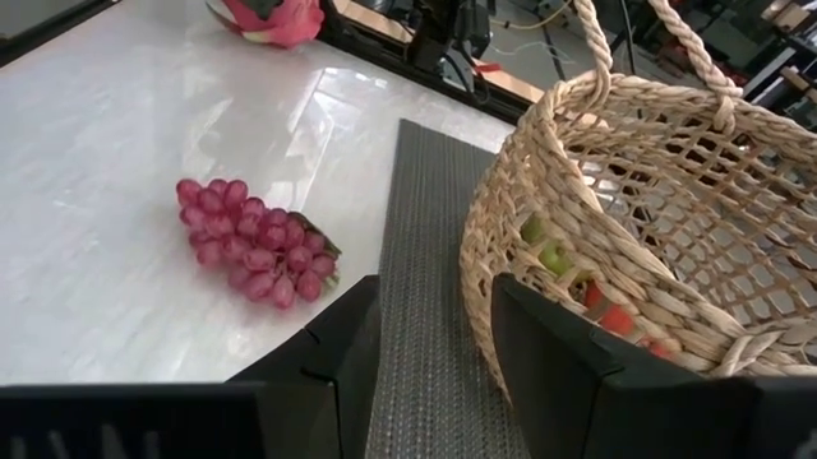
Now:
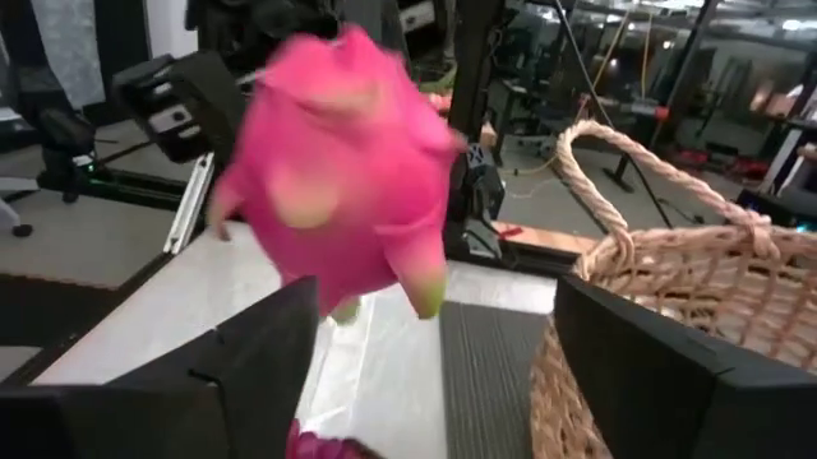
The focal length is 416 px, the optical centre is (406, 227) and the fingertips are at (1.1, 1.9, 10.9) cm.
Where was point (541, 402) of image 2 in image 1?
[480, 212]
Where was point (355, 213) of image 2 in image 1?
out of view
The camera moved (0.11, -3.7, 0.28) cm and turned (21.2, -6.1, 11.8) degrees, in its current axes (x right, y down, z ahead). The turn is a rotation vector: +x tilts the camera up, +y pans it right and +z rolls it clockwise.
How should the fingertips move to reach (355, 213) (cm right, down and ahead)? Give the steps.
Same point in image 1: out of view, so can't triangulate
Depth ≈ 13.5 cm
Right of the camera = (x - centre x) × depth / focal length = (355 - 406) × 13.5 / 416 = -1.7 cm
Down from the camera = (y - centre y) × depth / focal length = (213 - 227) × 13.5 / 416 = -0.5 cm
From the fingertips = (right, down, depth) - fingertips = (-1.7, -0.5, 13.5) - (1.1, 1.9, 10.9) = (-2.8, -2.4, 2.6) cm
Is that point where the fingertips would close? no
